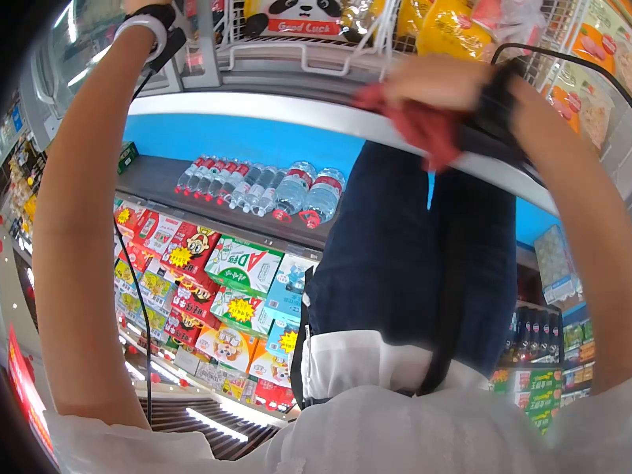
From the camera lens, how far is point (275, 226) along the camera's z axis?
1.18m

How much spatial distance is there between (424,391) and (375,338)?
9.8 centimetres

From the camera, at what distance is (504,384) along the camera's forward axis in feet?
2.21

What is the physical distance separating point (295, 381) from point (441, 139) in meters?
0.38

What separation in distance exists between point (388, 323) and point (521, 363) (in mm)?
1132

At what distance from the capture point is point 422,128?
187 mm

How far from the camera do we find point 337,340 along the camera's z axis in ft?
0.96

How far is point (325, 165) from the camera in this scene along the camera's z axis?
1269 millimetres

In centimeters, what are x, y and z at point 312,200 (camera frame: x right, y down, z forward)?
(-1.8, -17.5, 117.1)

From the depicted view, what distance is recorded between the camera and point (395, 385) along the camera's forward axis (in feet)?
0.82

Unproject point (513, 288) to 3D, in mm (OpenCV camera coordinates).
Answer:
(348, 92, 320)

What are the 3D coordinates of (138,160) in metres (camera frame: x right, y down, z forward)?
(-1.552, -0.651, 1.599)

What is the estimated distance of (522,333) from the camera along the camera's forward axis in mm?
849

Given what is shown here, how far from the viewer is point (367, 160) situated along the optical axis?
1.513 feet

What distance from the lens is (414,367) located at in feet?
0.81
